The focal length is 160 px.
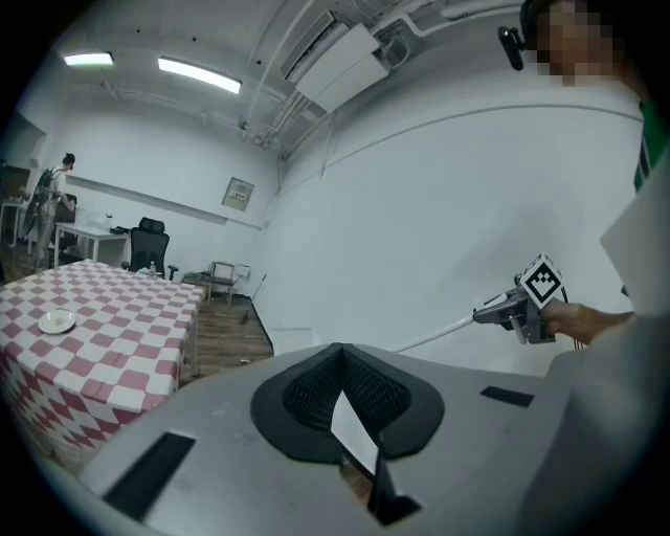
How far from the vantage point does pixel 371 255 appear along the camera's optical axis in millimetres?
878

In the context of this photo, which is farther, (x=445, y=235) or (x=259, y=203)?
(x=259, y=203)

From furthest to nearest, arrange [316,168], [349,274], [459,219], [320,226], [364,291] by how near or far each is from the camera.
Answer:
[316,168] → [320,226] → [349,274] → [364,291] → [459,219]

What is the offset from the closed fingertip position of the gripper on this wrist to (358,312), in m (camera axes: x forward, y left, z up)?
(0.750, -0.103, -0.198)

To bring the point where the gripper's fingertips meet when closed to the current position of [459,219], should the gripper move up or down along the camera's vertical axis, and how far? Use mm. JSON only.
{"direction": "up", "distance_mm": 253}

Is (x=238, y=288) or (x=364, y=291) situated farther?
(x=238, y=288)

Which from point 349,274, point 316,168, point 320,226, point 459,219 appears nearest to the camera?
point 459,219

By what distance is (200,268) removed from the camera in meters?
2.293

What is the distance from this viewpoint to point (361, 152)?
3.726ft

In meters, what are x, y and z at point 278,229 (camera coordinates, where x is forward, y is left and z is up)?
(2.205, 0.872, 0.552)

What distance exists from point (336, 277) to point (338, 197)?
67.4 cm

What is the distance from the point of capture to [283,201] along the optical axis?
7.982ft

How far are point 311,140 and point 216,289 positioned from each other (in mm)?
3039

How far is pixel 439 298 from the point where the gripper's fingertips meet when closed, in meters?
0.603

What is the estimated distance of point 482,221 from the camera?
1.567ft

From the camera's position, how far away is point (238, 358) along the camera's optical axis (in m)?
1.286

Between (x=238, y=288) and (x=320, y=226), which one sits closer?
(x=320, y=226)

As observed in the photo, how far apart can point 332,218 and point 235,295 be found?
266.4 cm

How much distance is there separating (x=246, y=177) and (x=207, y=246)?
4.762 ft

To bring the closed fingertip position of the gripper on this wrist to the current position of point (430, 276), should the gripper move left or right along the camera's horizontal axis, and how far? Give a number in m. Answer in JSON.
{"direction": "right", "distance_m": 0.376}

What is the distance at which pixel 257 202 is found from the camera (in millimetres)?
2724

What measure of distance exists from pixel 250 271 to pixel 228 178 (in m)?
1.799

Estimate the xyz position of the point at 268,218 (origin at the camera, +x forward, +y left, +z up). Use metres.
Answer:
(2.802, 1.332, 0.937)

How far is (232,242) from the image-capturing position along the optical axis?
259.2 centimetres

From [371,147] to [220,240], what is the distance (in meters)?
2.790

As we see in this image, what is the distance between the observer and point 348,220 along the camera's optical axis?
108.9cm

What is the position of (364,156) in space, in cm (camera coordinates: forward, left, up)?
(109.4, -20.6, 87.7)
